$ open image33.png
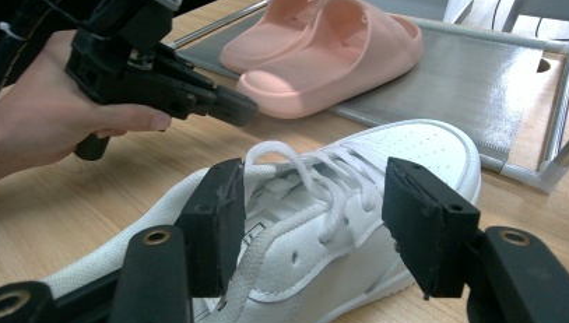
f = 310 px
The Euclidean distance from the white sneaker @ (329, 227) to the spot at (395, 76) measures 0.286 m.
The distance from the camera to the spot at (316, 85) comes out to 0.302 m.
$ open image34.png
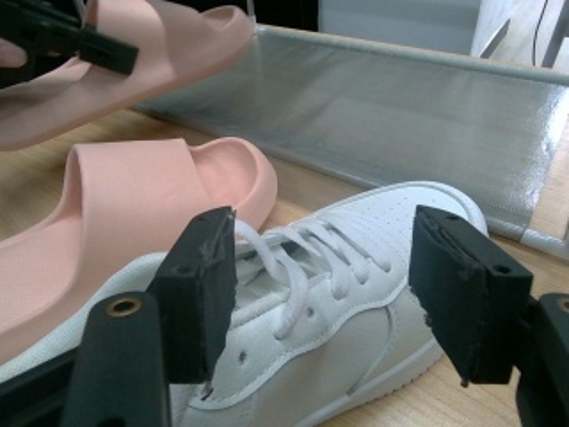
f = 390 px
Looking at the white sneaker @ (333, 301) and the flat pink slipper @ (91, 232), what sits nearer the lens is the white sneaker.
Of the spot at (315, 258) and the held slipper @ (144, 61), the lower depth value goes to the spot at (315, 258).
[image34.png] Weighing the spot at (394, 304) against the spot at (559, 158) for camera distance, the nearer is the spot at (394, 304).
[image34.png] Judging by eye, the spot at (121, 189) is 0.228 m from the camera.
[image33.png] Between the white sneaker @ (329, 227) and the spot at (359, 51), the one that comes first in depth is the white sneaker @ (329, 227).
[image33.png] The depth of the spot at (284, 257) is 0.099 m.
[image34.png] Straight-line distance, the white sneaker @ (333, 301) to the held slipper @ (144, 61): 0.267 m.
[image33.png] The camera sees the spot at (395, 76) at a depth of 0.346 m.
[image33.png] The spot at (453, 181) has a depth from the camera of 0.172 m.
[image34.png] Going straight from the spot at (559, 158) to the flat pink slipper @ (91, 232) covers 0.355 m.
